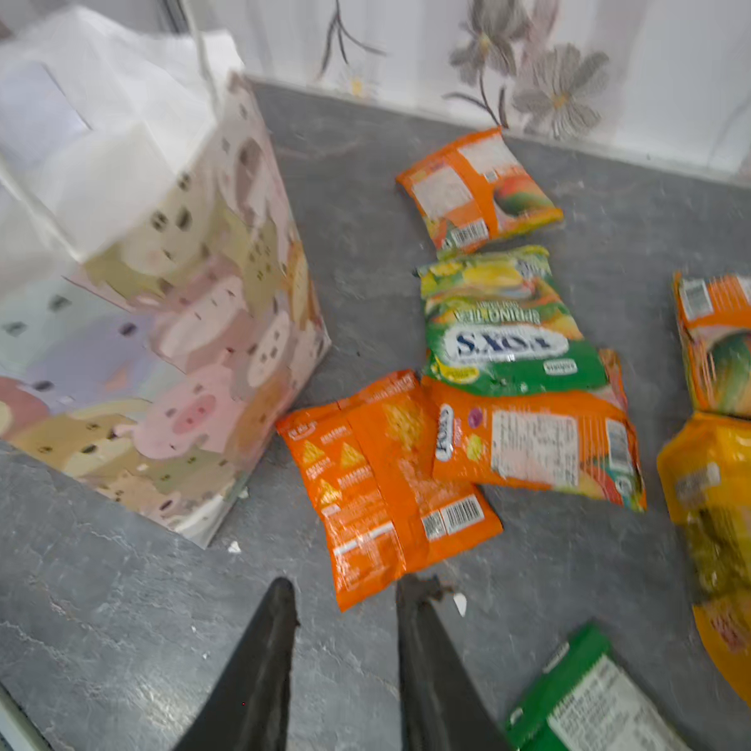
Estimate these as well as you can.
Best lateral move for the gripper to clear the green packet at 507,342: left.
Compared with the jaws, the orange fruit-candy packet at 474,191 is further to the right in the image.
In image terms, the vertical direction the green packet at 507,342 must move to reach the orange fruit-candy packet at 474,191 is up.
